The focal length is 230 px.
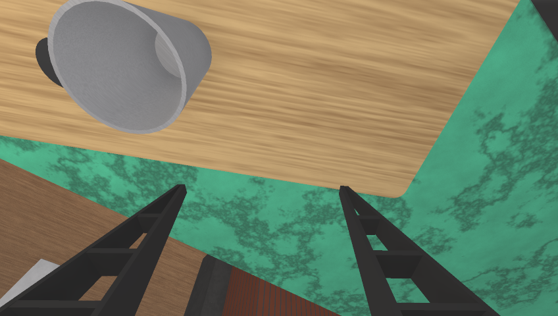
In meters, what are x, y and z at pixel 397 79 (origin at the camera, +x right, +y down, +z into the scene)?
(0.128, -0.085, 0.254)

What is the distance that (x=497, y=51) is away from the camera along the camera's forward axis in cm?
23.8

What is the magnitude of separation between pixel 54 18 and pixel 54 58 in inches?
0.97

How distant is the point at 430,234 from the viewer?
37.9 cm

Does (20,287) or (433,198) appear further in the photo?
(20,287)

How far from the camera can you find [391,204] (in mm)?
348

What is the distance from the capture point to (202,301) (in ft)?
4.146

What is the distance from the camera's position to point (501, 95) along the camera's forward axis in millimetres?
261

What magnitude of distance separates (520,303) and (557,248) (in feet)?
0.571

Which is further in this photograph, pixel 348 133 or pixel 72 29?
pixel 348 133

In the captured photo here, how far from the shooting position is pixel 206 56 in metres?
0.217

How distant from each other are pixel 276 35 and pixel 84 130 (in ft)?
0.867

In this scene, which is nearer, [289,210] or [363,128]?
[363,128]

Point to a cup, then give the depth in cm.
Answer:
[127,62], 20.6 cm

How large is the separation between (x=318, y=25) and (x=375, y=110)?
0.114m

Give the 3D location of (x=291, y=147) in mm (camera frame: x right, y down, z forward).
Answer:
(16, -14, 300)

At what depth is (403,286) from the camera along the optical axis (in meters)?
0.456

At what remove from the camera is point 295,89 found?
0.861 feet
